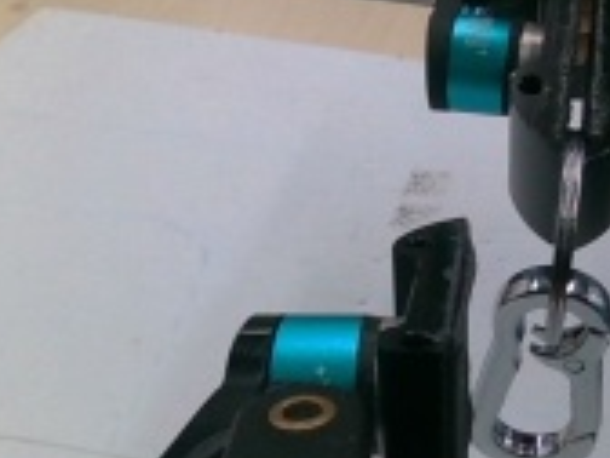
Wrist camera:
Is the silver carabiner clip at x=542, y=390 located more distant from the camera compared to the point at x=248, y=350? yes
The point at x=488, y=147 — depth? approximately 0.464 metres
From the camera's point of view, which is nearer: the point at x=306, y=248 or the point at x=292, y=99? the point at x=306, y=248
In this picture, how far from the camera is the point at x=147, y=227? approximately 0.422 metres
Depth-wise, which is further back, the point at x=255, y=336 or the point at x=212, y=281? the point at x=212, y=281
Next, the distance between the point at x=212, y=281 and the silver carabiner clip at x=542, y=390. approximately 0.163 metres
